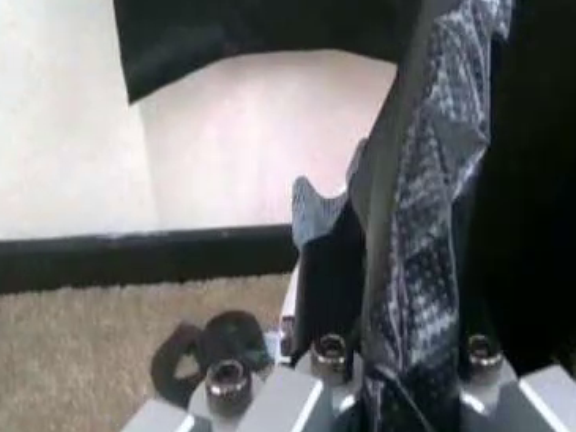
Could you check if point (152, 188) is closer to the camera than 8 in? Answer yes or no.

No

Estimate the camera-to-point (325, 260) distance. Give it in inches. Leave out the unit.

5.0

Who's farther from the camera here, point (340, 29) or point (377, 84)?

point (377, 84)

